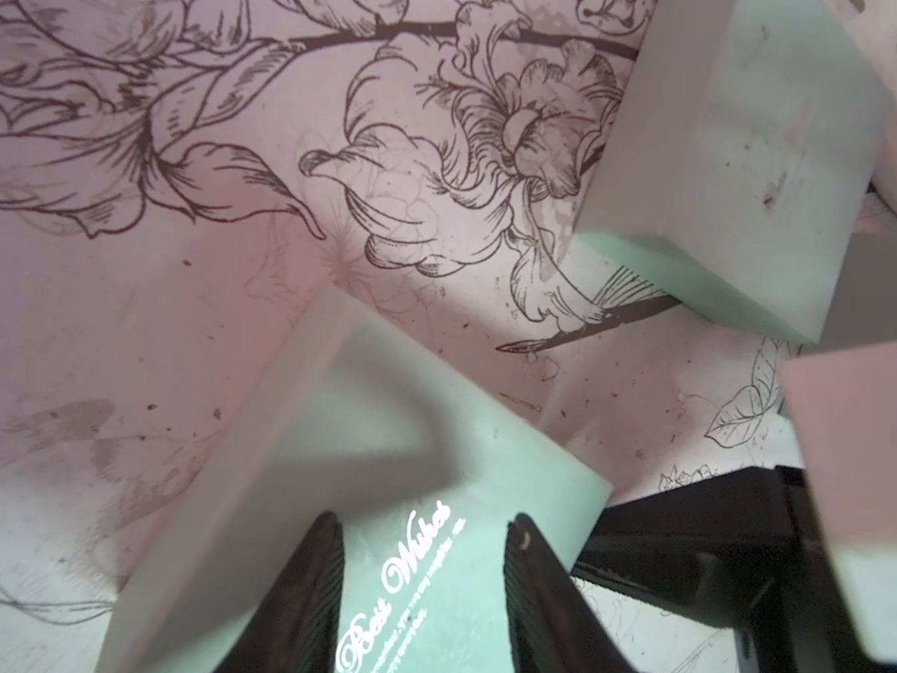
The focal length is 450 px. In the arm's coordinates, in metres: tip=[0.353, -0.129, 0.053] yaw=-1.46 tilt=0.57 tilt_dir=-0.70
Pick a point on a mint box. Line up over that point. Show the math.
Mint box: pixel (365, 434)
Spot straight below the gripper: (411, 516)
Offset right in the picture ≈ -0.010 m
Offset up in the picture ≈ 0.020 m
Picture right, in the arm's axes = (cos(yaw), sin(yaw)) = (cos(-1.46), sin(-1.46)) = (0.111, -0.994)
Picture up, in the arm's axes = (-sin(yaw), cos(yaw)) = (0.994, 0.111)
Move = offset right · picture right + offset up · picture up = -0.010 · (0.111, -0.994) + 0.020 · (0.994, 0.111) = (0.019, 0.012) m
New position = tip + move = (0.353, -0.129) + (0.019, 0.012) = (0.372, -0.117) m
Distance to move = √(0.019² + 0.012²) = 0.022 m
Already lined up (within 0.02 m)? 0.022 ≥ 0.02, so no
